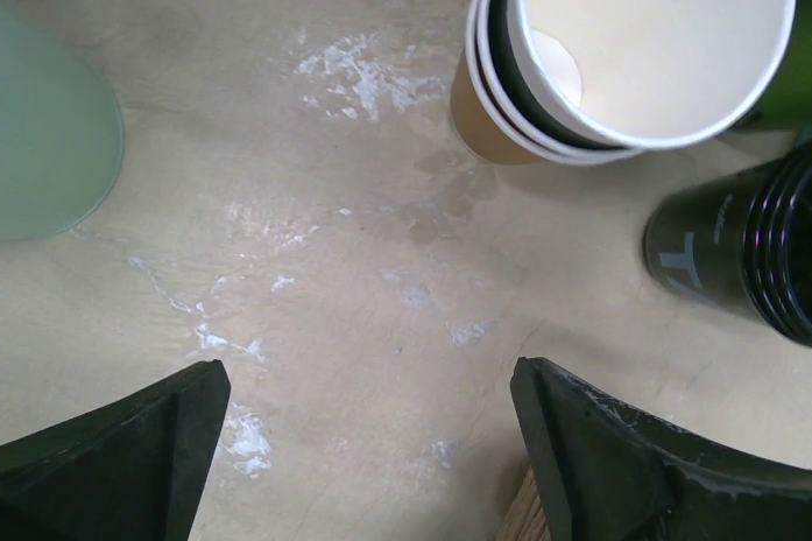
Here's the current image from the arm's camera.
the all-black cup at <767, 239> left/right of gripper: right
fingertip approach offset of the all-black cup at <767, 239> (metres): 0.055
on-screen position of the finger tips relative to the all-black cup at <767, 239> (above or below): below
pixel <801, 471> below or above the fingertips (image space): below
